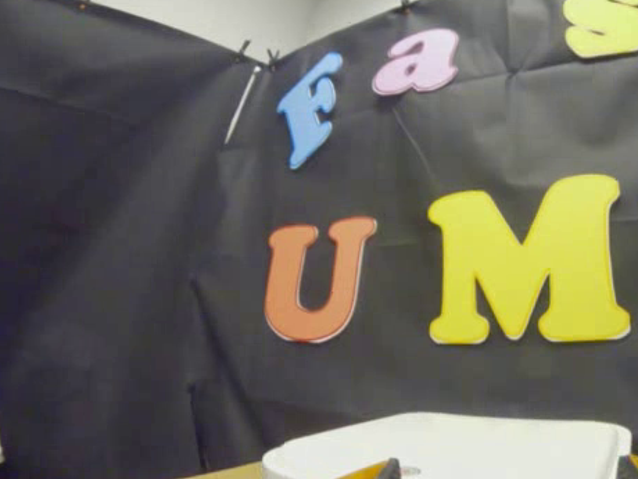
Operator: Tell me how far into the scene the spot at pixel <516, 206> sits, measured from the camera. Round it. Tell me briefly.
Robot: The spot at pixel <516, 206> has a depth from the camera of 0.69 metres.
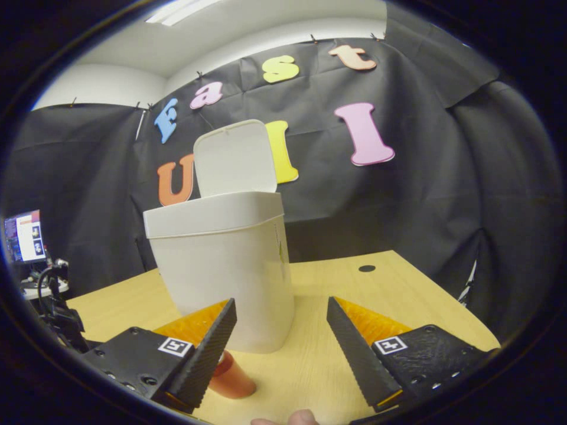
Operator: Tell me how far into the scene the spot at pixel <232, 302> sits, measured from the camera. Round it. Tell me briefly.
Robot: The spot at pixel <232, 302> has a depth from the camera of 0.13 metres.
